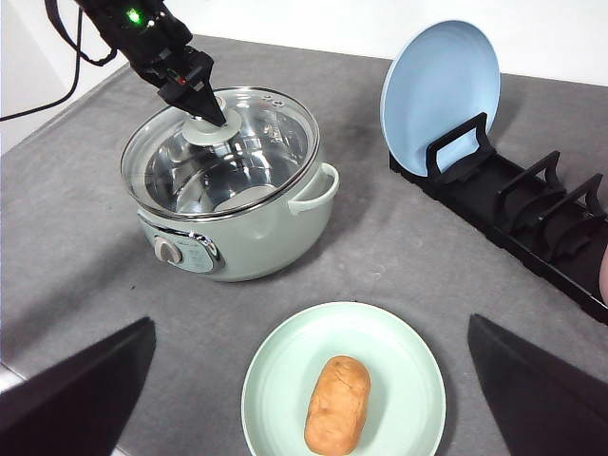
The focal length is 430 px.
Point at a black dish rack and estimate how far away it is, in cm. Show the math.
Position in the image: (526, 213)
Edges: (495, 243), (558, 158)
Apparent size = √((558 - 495)² + (243 - 158)²) = 106 px
Physical size ≈ 12.9 cm
Depth = focal length × physical size / apparent size = 430 × 12.9 / 106 = 52.3 cm
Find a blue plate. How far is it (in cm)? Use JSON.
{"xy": [442, 81], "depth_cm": 58.9}
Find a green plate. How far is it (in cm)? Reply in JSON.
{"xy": [406, 404], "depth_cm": 42.7}
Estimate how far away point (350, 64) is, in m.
0.868
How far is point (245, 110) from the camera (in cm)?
57.9
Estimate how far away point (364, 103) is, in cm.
77.4
